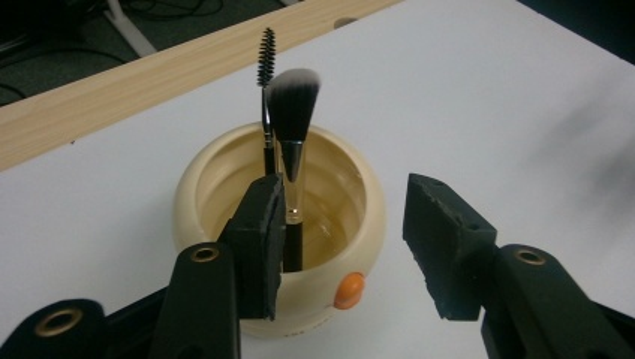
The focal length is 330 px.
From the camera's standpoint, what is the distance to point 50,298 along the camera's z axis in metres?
0.205

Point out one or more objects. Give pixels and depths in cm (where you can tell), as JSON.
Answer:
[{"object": "cream cup", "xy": [352, 225]}, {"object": "makeup brush", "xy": [292, 141], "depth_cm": 16.0}, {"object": "thin mascara wand", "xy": [265, 83]}]

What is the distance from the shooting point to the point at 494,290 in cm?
6.9

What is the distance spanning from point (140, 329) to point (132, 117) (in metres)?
0.273

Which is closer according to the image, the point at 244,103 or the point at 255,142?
the point at 255,142

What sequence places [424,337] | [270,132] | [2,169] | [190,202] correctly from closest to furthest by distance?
[190,202], [270,132], [424,337], [2,169]

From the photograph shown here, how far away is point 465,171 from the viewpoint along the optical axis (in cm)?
29.7

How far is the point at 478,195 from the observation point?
0.933ft

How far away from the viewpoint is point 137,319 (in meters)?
0.063

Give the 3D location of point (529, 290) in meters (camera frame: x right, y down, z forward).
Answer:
(0.038, 0.020, 0.058)

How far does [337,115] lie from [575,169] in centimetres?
23.8

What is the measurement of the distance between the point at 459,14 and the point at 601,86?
0.643 feet

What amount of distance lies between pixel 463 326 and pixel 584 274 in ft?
0.390

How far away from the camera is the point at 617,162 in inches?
12.86

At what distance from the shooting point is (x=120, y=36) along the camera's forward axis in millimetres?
1309

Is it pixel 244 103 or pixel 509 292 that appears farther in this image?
pixel 244 103

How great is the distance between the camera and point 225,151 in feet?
0.542

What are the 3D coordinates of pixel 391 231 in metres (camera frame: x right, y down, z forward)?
(0.058, 0.040, 0.256)
